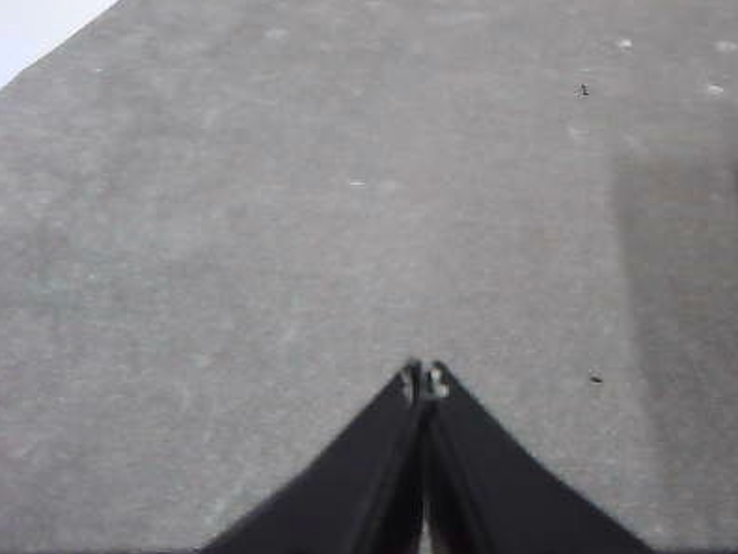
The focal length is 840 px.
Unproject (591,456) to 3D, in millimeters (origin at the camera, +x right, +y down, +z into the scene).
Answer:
(71, 57, 269)

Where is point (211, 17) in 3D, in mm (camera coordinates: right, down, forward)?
(-111, -184, 597)

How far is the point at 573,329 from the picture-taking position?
31.6cm

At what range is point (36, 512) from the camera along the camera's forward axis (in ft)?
0.854

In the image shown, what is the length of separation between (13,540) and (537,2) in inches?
19.57

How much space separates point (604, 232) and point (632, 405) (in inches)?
4.11

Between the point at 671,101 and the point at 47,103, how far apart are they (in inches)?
13.85

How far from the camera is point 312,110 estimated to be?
0.468m

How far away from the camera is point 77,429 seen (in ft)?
0.937

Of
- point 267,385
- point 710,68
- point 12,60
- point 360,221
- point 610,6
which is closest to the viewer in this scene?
point 267,385

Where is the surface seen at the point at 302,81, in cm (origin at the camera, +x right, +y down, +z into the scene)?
(-3.9, -11.6, 49.9)

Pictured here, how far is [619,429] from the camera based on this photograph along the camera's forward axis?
277 mm

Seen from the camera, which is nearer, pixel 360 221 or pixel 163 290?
pixel 163 290

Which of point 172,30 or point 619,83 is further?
point 172,30

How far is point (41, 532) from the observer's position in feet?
0.836

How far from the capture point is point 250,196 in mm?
397

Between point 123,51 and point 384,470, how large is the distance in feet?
1.662

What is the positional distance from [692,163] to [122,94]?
31.6 cm

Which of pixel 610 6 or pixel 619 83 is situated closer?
pixel 619 83

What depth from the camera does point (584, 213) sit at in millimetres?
378

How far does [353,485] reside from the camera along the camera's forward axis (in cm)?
9.3

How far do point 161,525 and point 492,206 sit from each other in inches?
8.02

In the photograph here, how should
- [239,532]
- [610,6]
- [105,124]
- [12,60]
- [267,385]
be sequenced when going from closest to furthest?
[239,532], [267,385], [105,124], [610,6], [12,60]
